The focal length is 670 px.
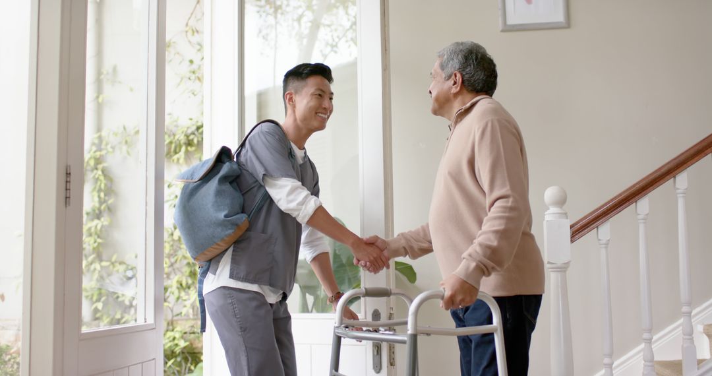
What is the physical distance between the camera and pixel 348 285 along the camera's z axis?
2.50 metres

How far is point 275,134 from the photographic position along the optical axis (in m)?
1.98

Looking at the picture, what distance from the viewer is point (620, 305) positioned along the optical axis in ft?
10.7

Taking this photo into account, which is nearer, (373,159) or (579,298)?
(373,159)

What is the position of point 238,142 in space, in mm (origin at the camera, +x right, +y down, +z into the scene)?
(-466, -182, 2648)

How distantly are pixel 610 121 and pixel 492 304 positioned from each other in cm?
215

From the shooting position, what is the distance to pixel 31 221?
1.66 metres

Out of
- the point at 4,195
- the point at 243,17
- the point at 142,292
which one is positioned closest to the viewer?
the point at 4,195

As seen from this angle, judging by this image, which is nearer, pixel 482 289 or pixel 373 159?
pixel 482 289

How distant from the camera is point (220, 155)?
1.91 meters

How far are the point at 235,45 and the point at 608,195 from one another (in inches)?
76.6

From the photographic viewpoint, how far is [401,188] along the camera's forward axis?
337cm

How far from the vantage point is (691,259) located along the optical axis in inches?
129

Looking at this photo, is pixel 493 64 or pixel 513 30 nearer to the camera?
pixel 493 64

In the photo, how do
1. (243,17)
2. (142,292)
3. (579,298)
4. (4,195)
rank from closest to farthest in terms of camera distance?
(4,195) → (142,292) → (243,17) → (579,298)

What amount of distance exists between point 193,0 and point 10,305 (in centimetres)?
320

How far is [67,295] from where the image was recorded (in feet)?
5.61

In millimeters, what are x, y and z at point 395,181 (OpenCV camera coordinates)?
(199, -35, 3373)

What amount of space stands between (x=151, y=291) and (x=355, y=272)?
75cm

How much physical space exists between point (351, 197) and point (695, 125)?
1.92 m

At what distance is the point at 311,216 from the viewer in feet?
6.29

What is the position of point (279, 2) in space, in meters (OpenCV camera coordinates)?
(-0.31, -0.75, 2.71)

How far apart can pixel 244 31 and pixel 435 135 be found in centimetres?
113
